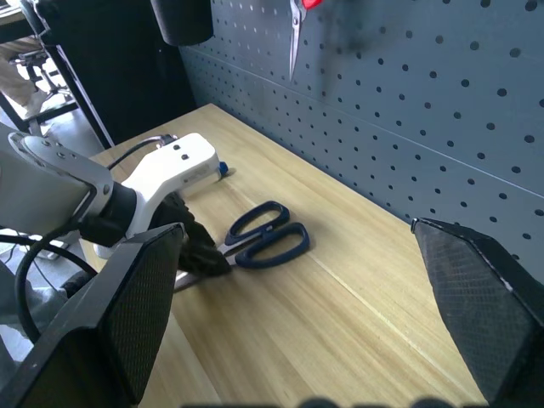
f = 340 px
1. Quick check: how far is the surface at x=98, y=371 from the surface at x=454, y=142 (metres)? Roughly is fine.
0.28 m
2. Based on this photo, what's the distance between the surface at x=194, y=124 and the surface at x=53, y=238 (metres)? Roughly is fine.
0.41 m
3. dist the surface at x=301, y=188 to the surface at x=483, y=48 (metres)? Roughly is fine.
0.24 m
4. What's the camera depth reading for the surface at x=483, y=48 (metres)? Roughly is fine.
0.21 m
